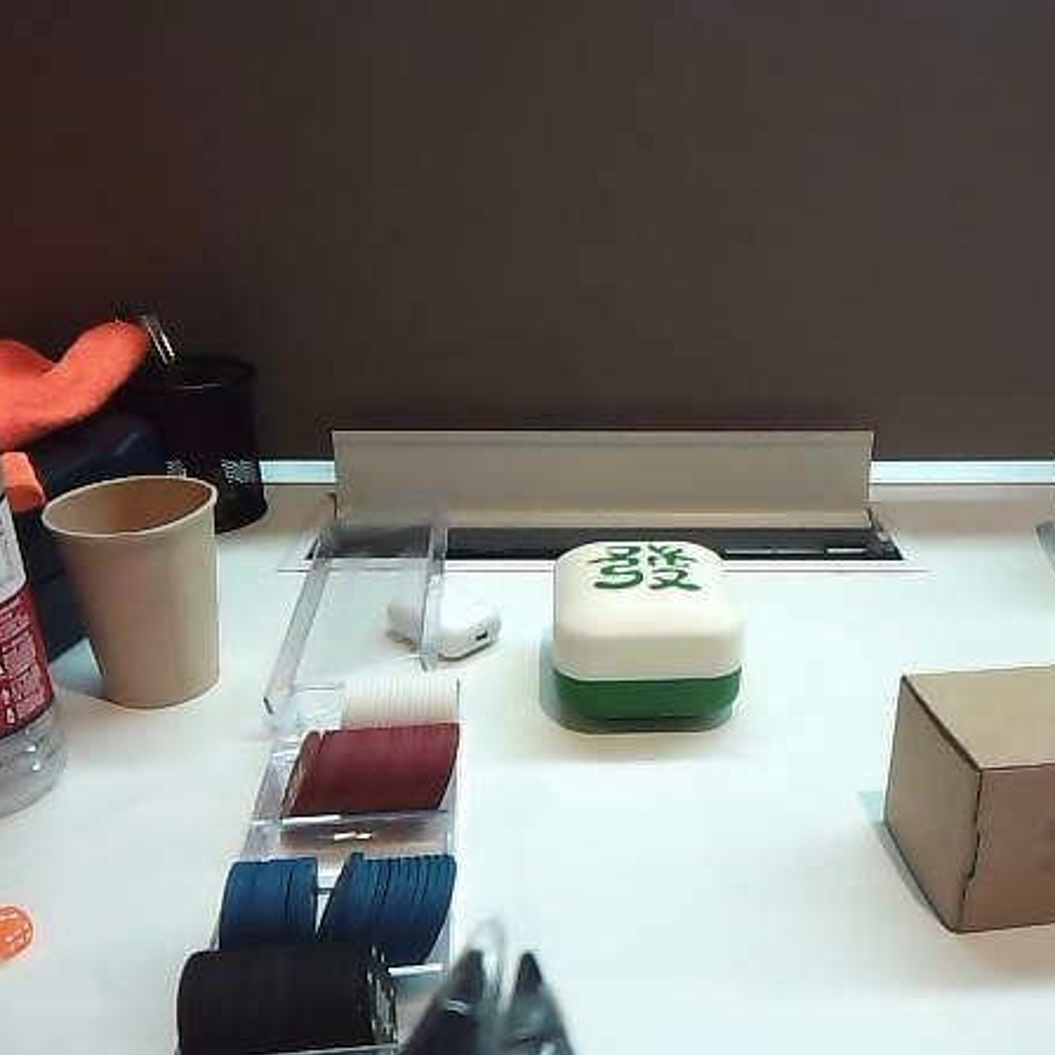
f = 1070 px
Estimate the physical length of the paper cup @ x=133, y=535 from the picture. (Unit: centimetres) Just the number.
10.8
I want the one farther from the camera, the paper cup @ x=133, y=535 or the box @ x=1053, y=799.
paper cup
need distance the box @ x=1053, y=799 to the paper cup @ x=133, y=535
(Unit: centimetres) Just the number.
38.1
